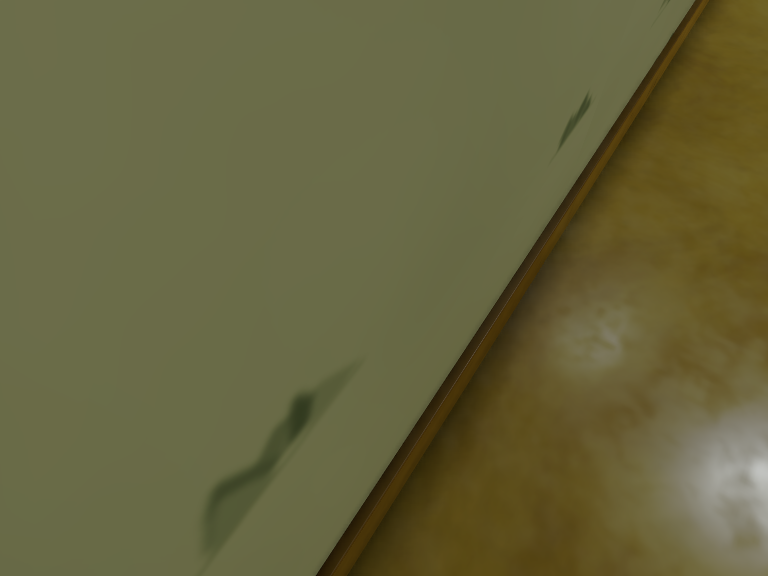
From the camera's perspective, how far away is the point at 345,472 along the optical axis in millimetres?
286

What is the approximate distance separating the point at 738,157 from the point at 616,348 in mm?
416

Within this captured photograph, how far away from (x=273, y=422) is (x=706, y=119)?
0.881m

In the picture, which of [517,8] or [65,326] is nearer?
[65,326]

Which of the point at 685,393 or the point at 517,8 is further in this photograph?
the point at 685,393

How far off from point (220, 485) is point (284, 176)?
109 millimetres

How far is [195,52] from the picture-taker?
0.076 metres

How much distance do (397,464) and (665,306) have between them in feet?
1.300

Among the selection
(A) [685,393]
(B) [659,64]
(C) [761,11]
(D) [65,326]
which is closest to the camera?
(D) [65,326]

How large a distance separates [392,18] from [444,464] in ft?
1.453

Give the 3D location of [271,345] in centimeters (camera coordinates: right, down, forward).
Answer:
(-3.5, 1.8, 14.0)

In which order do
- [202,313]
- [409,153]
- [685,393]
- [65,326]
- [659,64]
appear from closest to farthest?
[65,326]
[202,313]
[409,153]
[685,393]
[659,64]

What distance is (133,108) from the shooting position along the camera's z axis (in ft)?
0.234

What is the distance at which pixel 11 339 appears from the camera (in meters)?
0.072

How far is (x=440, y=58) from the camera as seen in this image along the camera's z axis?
145 mm

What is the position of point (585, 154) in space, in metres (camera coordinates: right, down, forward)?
(0.239, -0.159, 0.536)

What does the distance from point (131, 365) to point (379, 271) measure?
0.104 meters

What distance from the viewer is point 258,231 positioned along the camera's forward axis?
110 millimetres

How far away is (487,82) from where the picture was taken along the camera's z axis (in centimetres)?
18.6

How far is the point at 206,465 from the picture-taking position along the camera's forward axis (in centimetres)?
14.0

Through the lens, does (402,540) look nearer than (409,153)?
No

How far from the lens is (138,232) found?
8.2 centimetres

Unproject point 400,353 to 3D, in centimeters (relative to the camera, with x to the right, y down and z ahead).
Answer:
(1.0, 3.8, 26.5)
